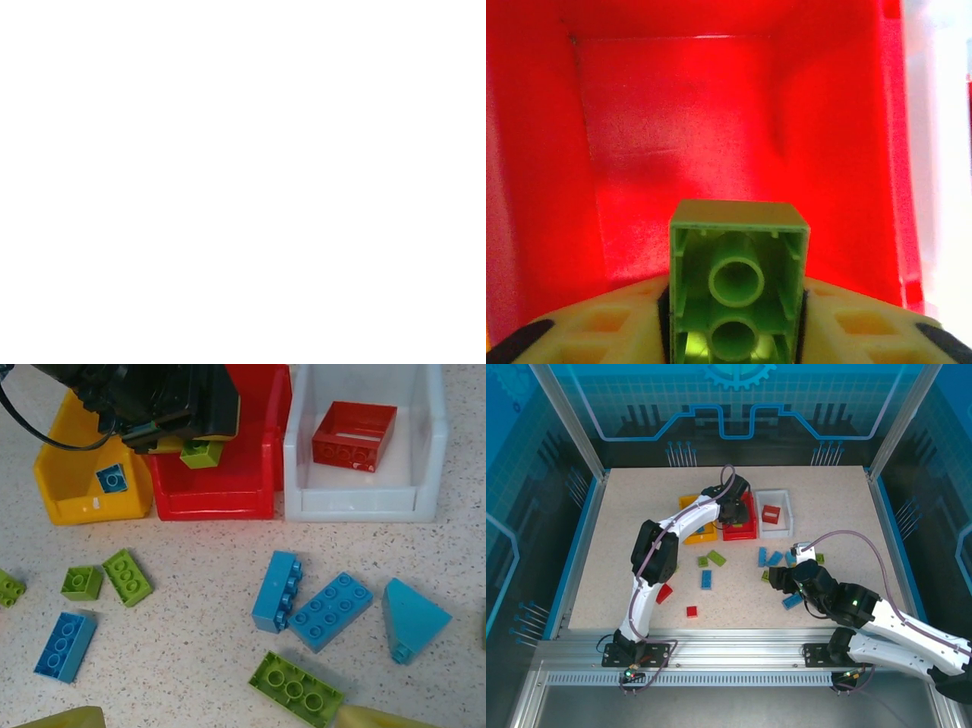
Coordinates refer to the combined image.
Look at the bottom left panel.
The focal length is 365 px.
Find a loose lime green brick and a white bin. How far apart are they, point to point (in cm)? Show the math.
Loose lime green brick: at (296, 690), depth ≈ 27.1 cm
White bin: at (361, 503), depth ≈ 30.8 cm
Difference in the image plane ≈ 16.2 cm
Depth difference = 30.8 - 27.1 = 3.7 cm
Distance = √(difference in the image plane² + depth difference²) = √(16.2² + 3.7²) = 16.6 cm
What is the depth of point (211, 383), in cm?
27.0
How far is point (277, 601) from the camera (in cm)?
29.1
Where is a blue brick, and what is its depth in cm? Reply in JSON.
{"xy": [111, 476], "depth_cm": 43.6}
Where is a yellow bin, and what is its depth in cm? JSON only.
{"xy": [73, 484], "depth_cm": 44.6}
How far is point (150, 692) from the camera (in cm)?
32.0
